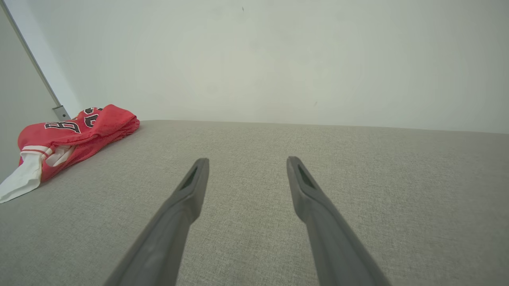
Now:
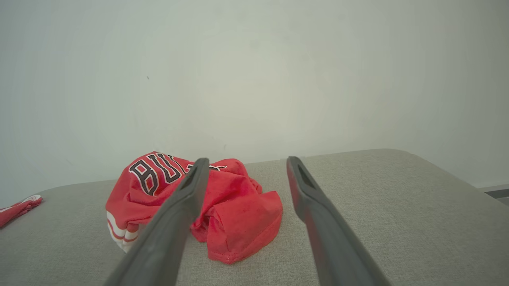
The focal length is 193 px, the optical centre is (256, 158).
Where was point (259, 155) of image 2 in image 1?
[359, 118]
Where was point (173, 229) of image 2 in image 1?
on the gripper
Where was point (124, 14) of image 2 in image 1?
out of view
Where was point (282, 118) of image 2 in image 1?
[408, 71]
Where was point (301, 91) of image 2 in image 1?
[450, 34]
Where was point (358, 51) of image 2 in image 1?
out of view
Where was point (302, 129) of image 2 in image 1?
[434, 90]
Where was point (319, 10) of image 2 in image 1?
out of view
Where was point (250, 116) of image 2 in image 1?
[362, 64]
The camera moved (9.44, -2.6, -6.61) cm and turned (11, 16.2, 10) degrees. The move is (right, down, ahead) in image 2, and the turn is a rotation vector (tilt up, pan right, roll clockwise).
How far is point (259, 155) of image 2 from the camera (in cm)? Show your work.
In image 1: (359, 118)
Lens distortion: small
Without the rotation = (359, 118) rotated by (-11, -16.2, -10) degrees = (291, 147)
Disparity in x = 291 - 259 = 32 px
Pixels from centre = 291 - 256 = 35 px
Depth = (focal length * move right - pixels from centre * move ahead) / disparity = (193 * 9.44 - 35 * (-6.61)) / 32 = (1821.92 - (-231.35)) / 32 = 2053.27 / 32 = 64.2 cm
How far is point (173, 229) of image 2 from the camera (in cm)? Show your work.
In image 1: it moves with the camera, so can't triangulate
Depth ~ 7.0 cm
